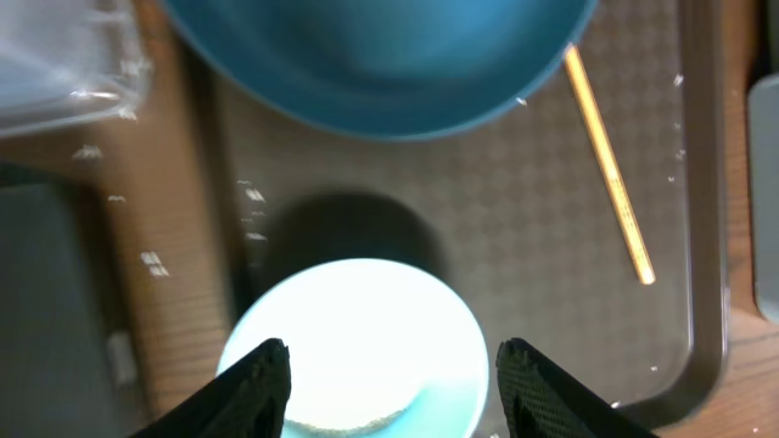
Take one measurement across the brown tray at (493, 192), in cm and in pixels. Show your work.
Physical size ≈ 30.2 cm
Edges: (222, 225), (724, 211)
Apparent size = √((724 − 222)² + (225 − 211)²) = 502 px
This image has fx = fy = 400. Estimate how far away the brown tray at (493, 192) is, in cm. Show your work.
Distance = focal length × physical size / apparent size = 400 × 30.2 / 502 = 24.1 cm
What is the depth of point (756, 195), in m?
0.264
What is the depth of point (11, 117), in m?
0.180
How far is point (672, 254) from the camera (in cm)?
25.9
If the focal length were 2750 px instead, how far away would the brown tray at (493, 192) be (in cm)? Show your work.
Distance = focal length × physical size / apparent size = 2750 × 30.2 / 502 = 165.4 cm
